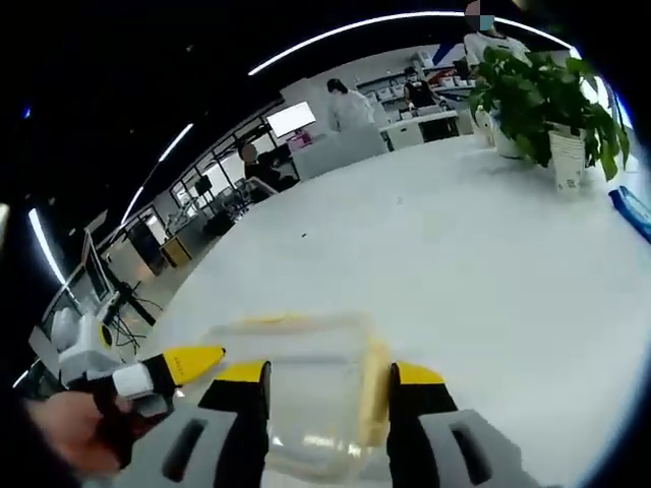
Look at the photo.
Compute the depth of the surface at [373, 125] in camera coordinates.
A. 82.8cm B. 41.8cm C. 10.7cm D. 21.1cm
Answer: A
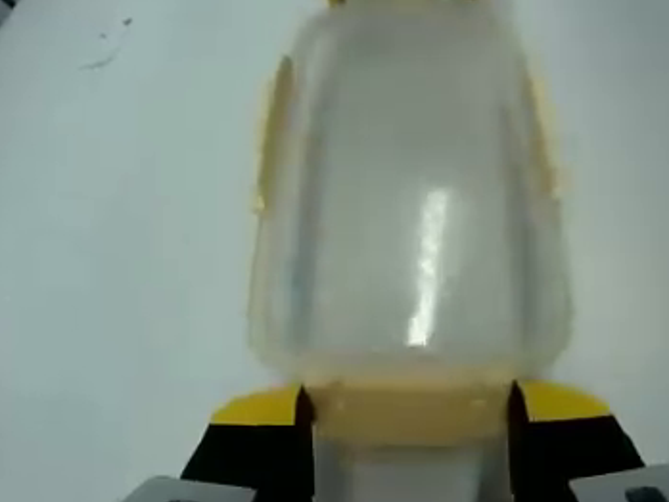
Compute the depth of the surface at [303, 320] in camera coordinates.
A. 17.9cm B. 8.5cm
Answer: A
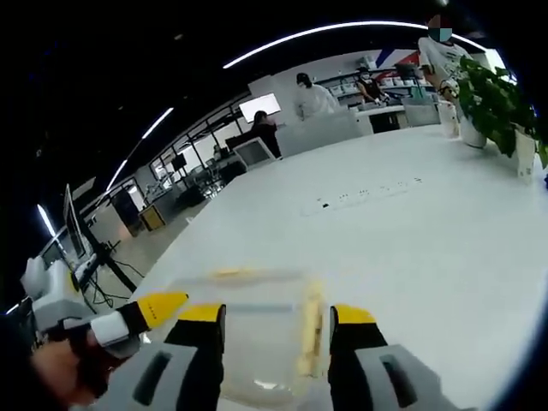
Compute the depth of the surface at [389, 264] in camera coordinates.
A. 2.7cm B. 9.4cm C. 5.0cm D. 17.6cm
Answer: D
